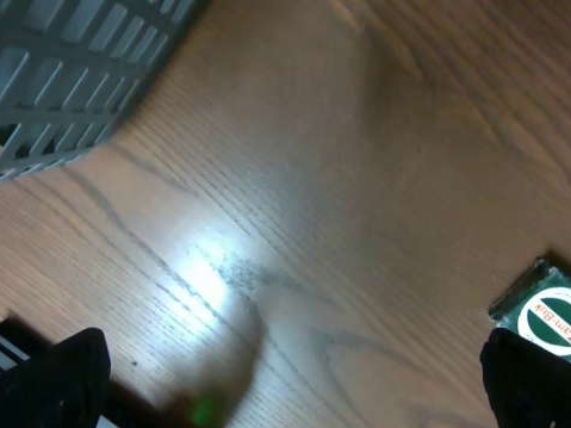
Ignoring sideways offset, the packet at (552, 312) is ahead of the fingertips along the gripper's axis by 15.7cm.
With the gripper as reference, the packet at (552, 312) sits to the right.
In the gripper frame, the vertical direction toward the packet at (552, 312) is down.
